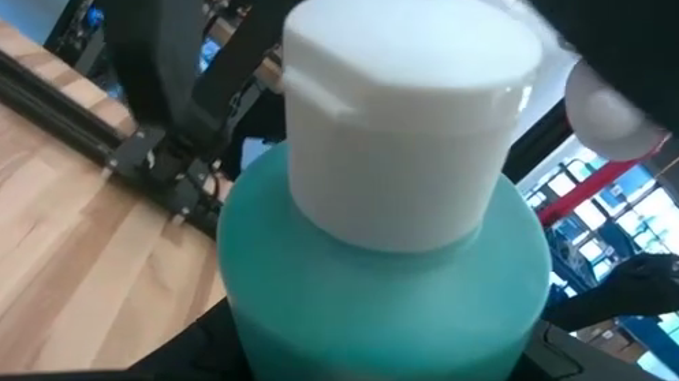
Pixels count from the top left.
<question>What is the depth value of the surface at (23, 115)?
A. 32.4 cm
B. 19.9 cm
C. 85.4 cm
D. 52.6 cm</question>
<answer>D</answer>
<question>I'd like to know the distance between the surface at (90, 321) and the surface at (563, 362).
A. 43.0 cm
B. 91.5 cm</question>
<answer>A</answer>
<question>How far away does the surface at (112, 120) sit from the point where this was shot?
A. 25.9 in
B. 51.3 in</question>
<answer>A</answer>
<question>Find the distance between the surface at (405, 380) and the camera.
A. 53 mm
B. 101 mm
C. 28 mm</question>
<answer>A</answer>
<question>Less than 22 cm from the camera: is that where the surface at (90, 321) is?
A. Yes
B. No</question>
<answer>B</answer>
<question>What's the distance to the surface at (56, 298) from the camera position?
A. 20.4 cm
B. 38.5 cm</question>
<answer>B</answer>
